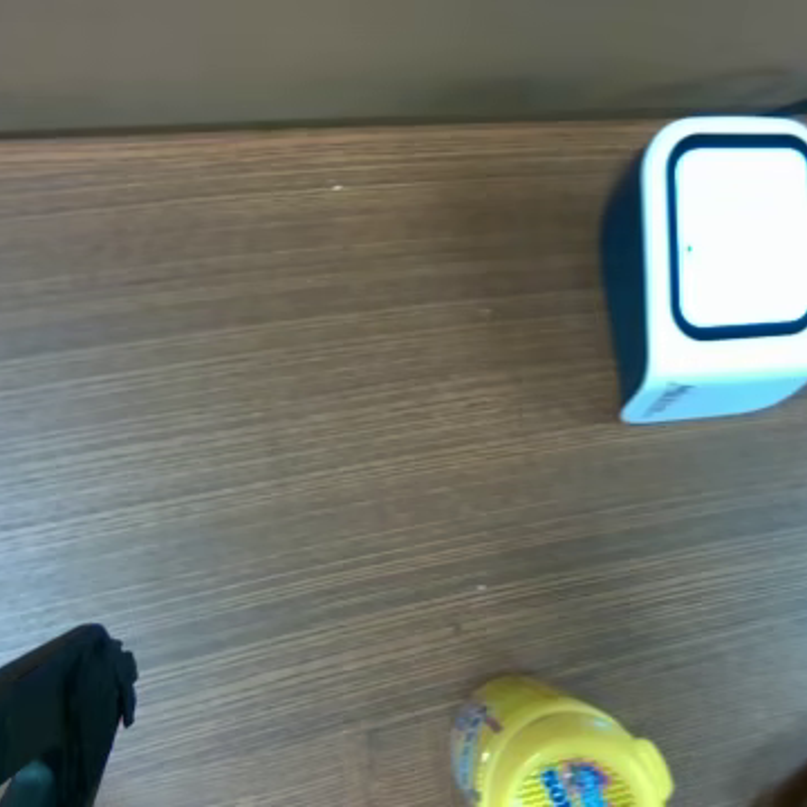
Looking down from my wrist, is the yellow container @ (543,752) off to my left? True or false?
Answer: False.
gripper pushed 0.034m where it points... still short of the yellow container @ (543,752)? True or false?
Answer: True.
